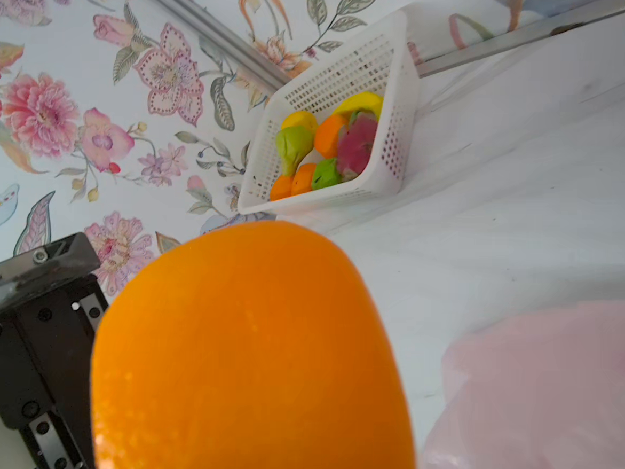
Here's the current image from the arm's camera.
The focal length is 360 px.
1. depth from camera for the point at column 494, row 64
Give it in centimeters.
The depth is 52.2 cm.
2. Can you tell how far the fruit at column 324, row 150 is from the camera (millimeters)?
It's about 651 mm away.
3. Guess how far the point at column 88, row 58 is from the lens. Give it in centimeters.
61.1 cm from the camera.
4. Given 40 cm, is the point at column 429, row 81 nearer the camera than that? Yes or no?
no
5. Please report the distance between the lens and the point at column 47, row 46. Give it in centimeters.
57.0 cm, roughly.
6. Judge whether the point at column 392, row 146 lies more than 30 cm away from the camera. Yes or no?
yes
